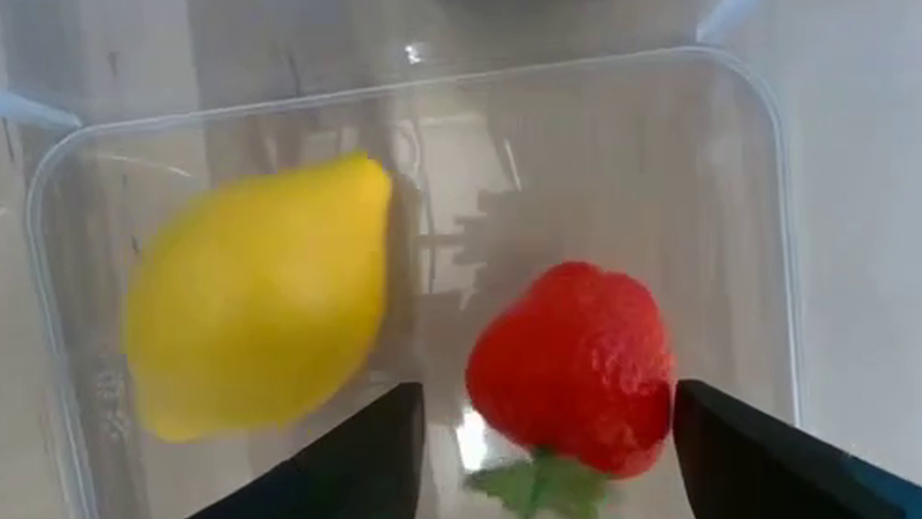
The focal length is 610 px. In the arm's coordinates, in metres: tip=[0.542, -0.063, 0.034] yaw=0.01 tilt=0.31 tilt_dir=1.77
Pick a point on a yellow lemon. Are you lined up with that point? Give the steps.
Yellow lemon: at (257, 296)
Spot straight below the gripper: (555, 407)
Error right in the image: about -0.055 m
Error up in the image: about 0.020 m
Image right, in the arm's axes = (cos(yaw), sin(yaw)) = (cos(0.01), sin(0.01)) = (1.000, 0.010)
Image up, in the arm's axes = (-sin(yaw), cos(yaw)) = (-0.010, 1.000)
Move = error right * image right + error up * image up = -0.055 * (1.000, 0.010) + 0.020 * (-0.010, 1.000) = (-0.055, 0.019) m
New position = tip + move = (0.542, -0.063) + (-0.055, 0.019) = (0.487, -0.044) m
Length of the move = sqrt((-0.055)^2 + 0.019^2) = 0.058 m
Lined up (within 0.02 m)? 0.058 >= 0.02, so no
